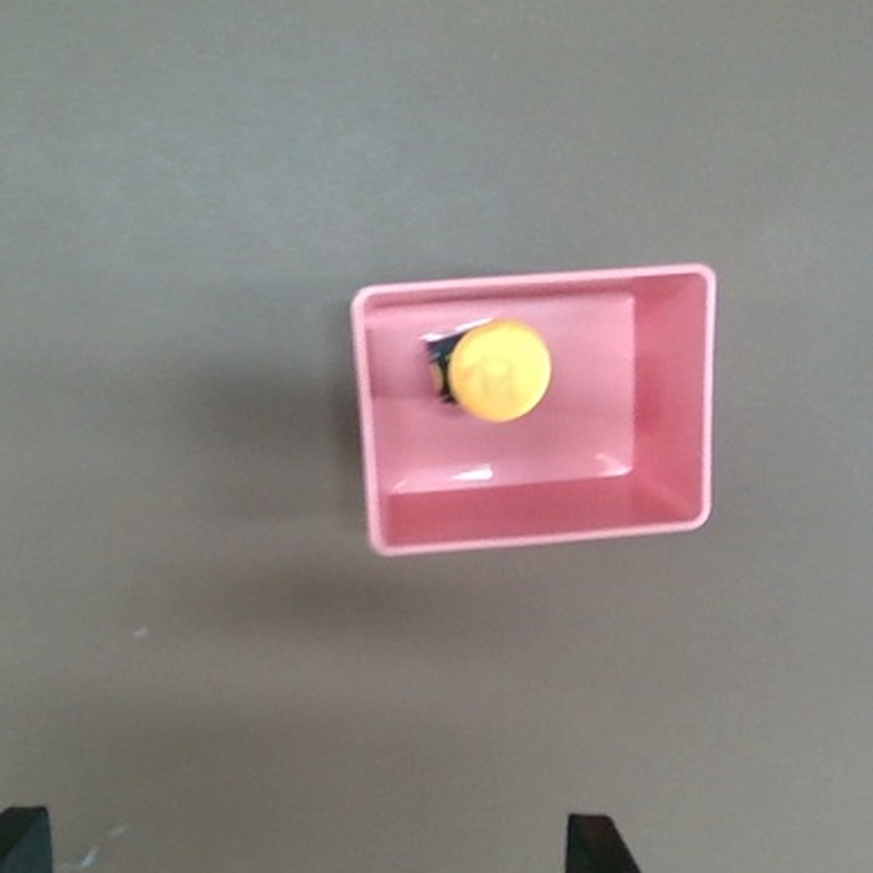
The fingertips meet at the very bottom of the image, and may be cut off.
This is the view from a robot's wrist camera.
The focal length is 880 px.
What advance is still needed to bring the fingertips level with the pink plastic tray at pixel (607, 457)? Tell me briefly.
Approximately 10.9 inches.
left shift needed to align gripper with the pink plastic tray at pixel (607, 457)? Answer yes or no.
No
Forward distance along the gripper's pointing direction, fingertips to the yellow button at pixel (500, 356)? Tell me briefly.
Estimated 7.3 inches.
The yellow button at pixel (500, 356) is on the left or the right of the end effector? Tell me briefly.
Pretty sure it's right.
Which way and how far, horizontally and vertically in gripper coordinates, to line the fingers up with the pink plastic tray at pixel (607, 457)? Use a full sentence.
The gripper should go 5.1 inches to the right and 2.3 inches up.
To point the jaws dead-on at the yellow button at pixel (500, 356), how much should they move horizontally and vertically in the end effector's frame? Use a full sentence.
The gripper should go 2.4 inches to the right and 4.0 inches up.
